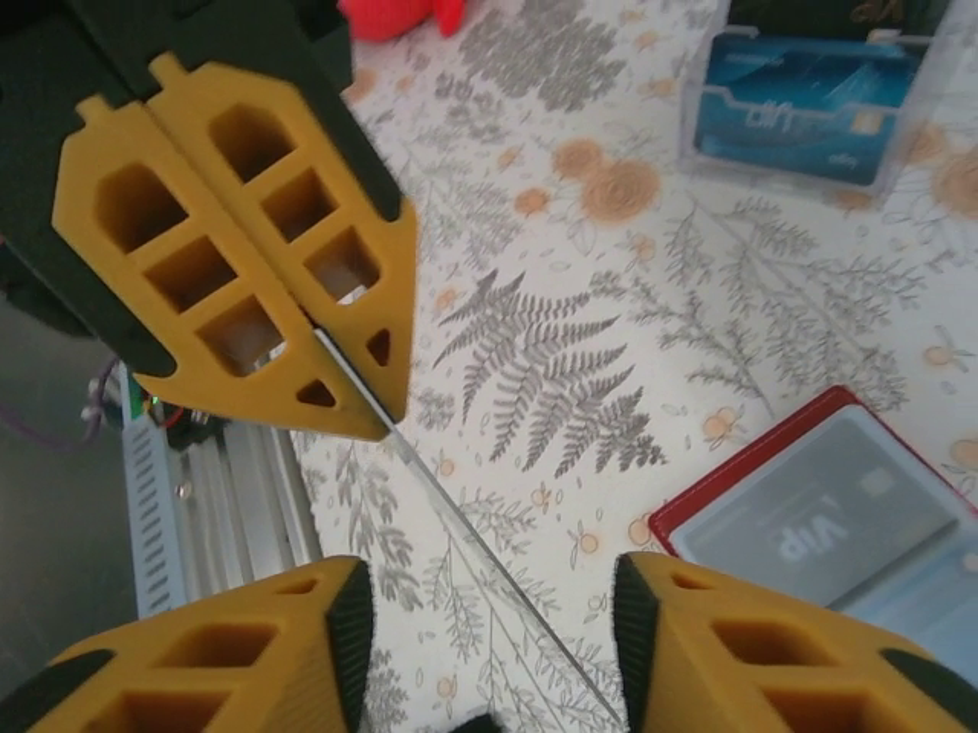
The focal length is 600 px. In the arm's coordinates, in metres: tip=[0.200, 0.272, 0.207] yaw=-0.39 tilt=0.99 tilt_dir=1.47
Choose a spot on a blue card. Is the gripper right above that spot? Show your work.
Blue card: at (810, 100)
Spot straight below the gripper: (681, 637)
Error right in the picture ≈ 0.101 m
Error up in the picture ≈ 0.228 m
Picture right, in the arm's axes = (cos(yaw), sin(yaw)) = (cos(-0.39), sin(-0.39)) = (0.925, -0.380)
Picture up, in the arm's axes = (-sin(yaw), cos(yaw)) = (0.380, 0.925)
Move = error right × picture right + error up × picture up = 0.101 × (0.925, -0.380) + 0.228 × (0.380, 0.925) = (0.180, 0.173) m
New position = tip + move = (0.200, 0.272) + (0.180, 0.173) = (0.380, 0.445) m
Distance to move = √(0.180² + 0.173²) = 0.250 m
Lined up (within 0.02 m)? 0.250 ≥ 0.02, so no
